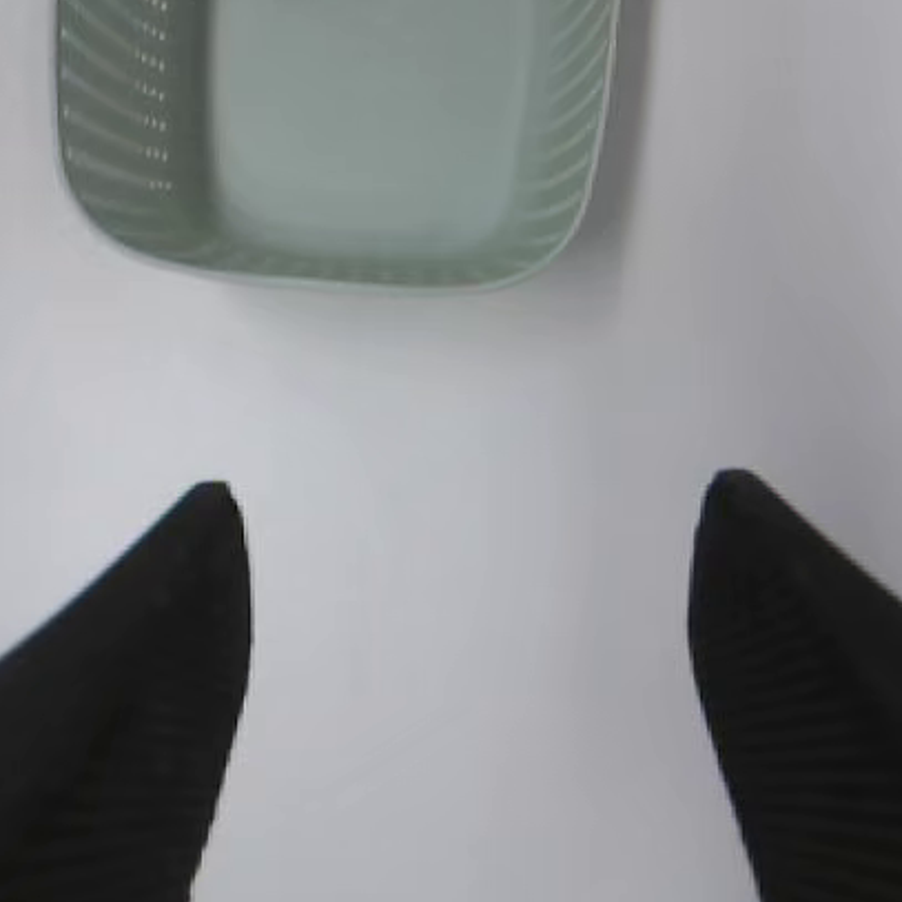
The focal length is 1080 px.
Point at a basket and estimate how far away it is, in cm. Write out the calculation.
Location: (557, 178)
Edge pixels: (56, 66), (612, 66)
Size in pixels = 612 - 56 = 556 px
True size ≈ 15.7 cm
Distance from the camera = focal length · true size / size in pixels = 1080 · 15.7 / 556 = 30.5 cm
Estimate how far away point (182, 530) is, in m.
0.104
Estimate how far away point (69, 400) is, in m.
0.370
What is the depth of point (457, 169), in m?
0.378
